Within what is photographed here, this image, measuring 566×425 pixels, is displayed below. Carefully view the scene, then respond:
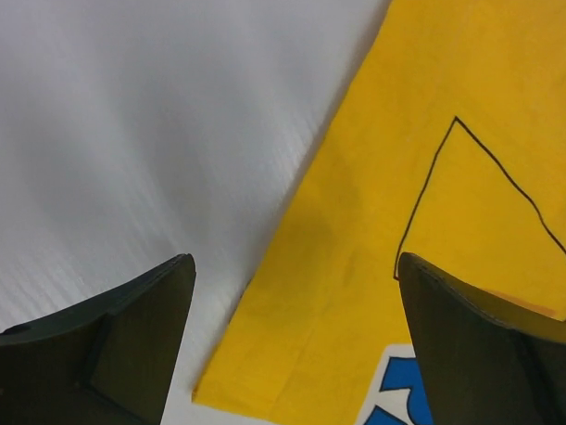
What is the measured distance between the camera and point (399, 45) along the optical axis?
168 mm

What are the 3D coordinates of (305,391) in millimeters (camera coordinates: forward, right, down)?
(190, 12, 95)

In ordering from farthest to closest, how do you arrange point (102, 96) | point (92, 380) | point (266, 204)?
point (266, 204) → point (102, 96) → point (92, 380)

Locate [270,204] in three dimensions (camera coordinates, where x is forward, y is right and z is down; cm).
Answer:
(16.7, -0.6, -0.4)

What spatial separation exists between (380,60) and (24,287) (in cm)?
18.1

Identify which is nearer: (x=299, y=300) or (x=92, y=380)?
(x=92, y=380)

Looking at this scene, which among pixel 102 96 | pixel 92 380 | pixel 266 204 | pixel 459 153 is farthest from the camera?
pixel 459 153

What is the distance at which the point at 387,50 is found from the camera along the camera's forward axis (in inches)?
6.58

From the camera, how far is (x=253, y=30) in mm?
151

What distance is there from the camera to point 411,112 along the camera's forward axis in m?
0.176

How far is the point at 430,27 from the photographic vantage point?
6.71 inches

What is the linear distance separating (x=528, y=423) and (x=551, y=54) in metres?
0.202

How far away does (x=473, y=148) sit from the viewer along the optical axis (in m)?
0.190

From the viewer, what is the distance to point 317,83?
6.36 inches

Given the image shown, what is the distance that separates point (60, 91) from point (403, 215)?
0.161 m

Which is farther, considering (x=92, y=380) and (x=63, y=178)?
(x=63, y=178)

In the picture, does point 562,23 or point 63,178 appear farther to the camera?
point 562,23

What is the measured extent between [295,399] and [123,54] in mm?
181

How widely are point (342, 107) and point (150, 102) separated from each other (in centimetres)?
8.3

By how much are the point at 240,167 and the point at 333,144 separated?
4.5 cm

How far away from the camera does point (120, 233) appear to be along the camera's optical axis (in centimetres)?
15.3

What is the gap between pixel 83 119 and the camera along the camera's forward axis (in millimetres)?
141

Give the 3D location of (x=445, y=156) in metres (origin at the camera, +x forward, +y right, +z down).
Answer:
(0.186, 0.085, -0.029)
